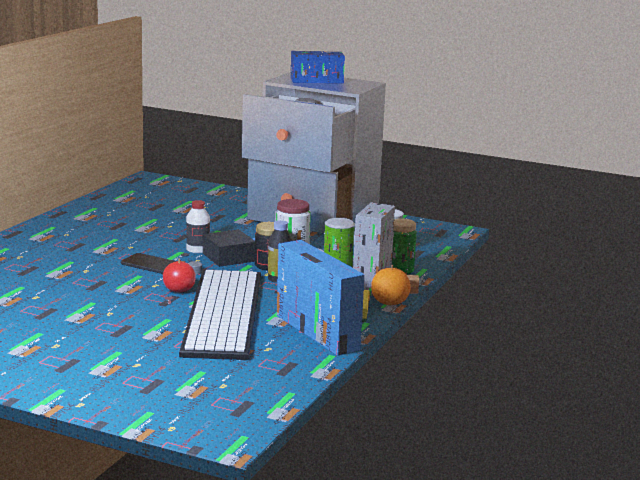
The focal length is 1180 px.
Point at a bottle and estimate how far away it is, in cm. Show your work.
Position in the image: (197, 226)
Edge pixels: (198, 200), (198, 252)
Span in pixels = 252 - 200 = 52 px
True span: about 12.2 cm
Depth = focal length * true span / span in pixels = 1180 * 12.2 / 52 = 276.8 cm
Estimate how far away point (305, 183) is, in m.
2.874
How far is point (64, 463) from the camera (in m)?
3.273
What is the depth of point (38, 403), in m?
2.011
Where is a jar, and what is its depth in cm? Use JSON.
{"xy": [404, 245], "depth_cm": 263.3}
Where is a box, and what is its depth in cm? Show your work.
Position in the image: (373, 241)
Edge pixels: (370, 295), (376, 203)
Span in pixels = sqrt((376 - 370)^2 + (295 - 203)^2) = 92 px
True span: about 19.9 cm
Depth = focal length * true span / span in pixels = 1180 * 19.9 / 92 = 255.2 cm
